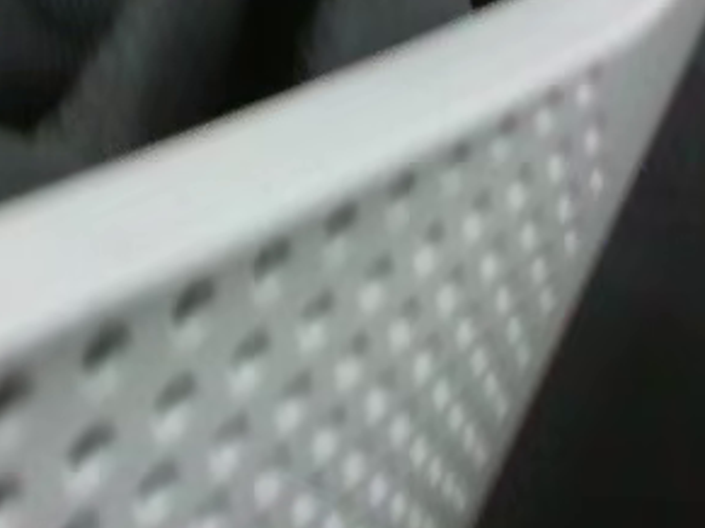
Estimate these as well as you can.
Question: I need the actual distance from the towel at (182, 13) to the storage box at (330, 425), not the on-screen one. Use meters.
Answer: 0.050

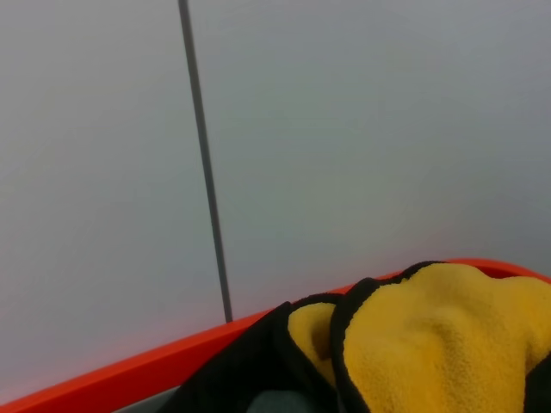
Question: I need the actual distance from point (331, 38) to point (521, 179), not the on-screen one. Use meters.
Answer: 0.260

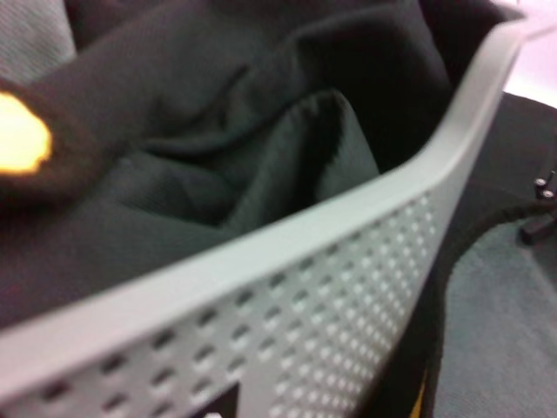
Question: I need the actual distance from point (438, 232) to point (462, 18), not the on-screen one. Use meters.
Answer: 0.074

